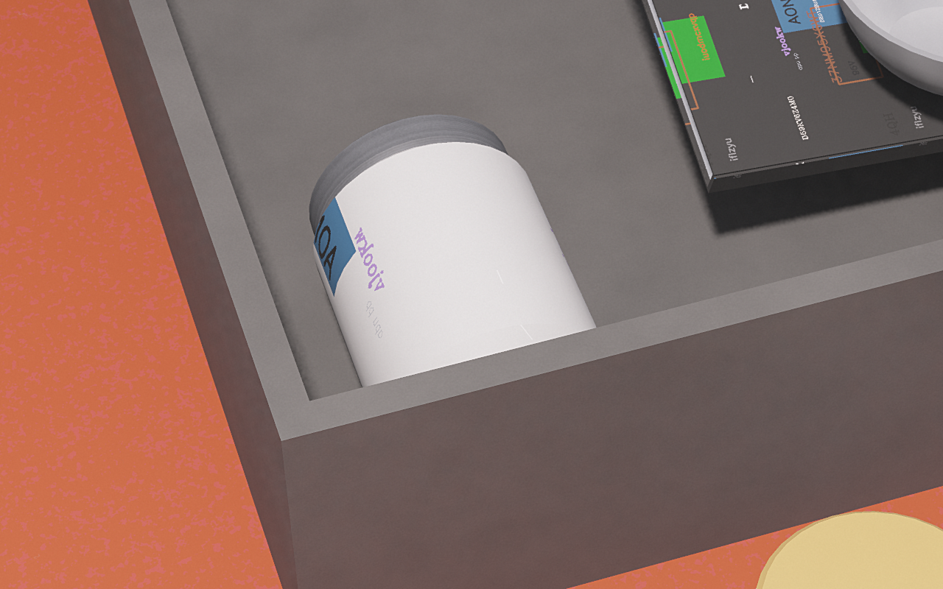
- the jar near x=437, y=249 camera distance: 0.96 metres
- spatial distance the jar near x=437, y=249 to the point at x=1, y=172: 0.23 metres
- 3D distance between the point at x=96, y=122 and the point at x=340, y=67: 0.10 metres
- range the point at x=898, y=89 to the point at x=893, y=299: 0.15 metres
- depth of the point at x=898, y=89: 1.03 metres
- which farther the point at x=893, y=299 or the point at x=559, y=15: the point at x=559, y=15
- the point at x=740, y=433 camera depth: 0.93 metres
